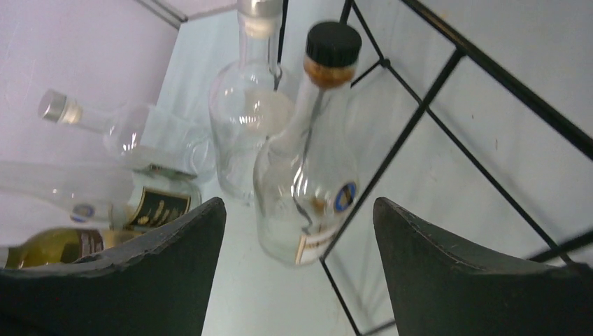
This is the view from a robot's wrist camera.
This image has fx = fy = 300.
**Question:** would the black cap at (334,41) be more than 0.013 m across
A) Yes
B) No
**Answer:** A)

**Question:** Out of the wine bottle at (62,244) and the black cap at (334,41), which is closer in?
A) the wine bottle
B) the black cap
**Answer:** B)

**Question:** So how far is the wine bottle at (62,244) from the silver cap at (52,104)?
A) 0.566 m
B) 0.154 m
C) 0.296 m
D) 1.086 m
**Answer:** B)

